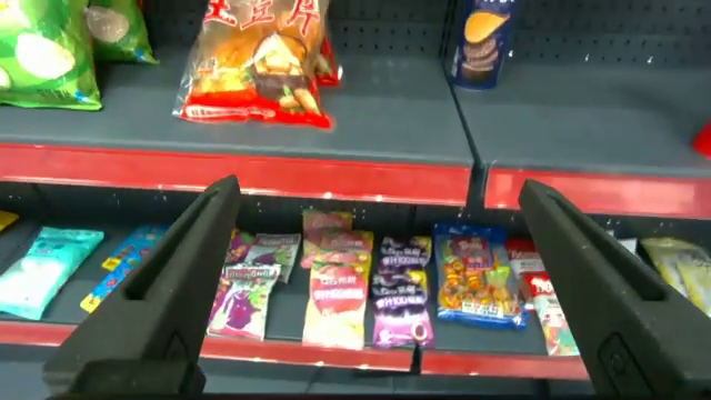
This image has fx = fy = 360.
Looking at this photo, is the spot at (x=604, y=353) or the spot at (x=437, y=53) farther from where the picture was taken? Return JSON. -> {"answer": "spot at (x=437, y=53)"}
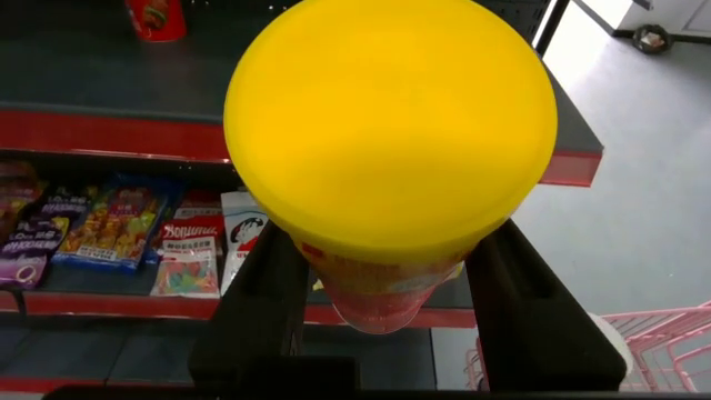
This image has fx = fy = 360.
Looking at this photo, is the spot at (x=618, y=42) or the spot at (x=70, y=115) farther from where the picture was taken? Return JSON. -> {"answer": "spot at (x=618, y=42)"}
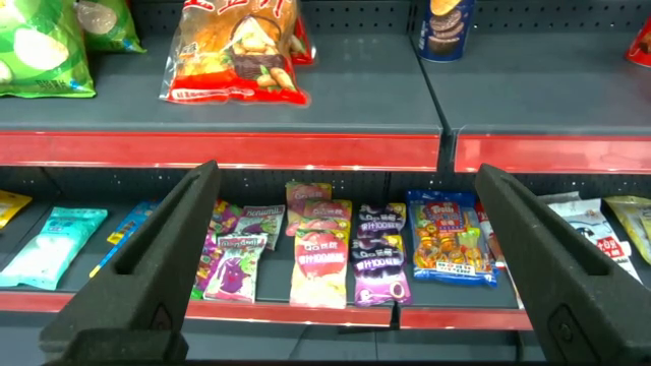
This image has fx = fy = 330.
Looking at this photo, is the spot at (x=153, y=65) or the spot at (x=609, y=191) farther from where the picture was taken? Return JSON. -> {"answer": "spot at (x=609, y=191)"}
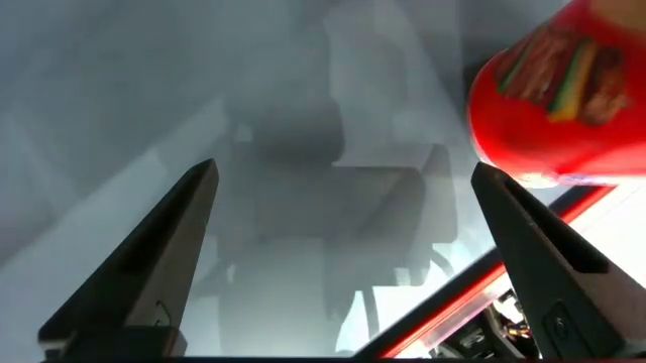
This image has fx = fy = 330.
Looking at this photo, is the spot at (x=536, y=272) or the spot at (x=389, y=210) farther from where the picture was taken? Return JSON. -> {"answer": "spot at (x=389, y=210)"}
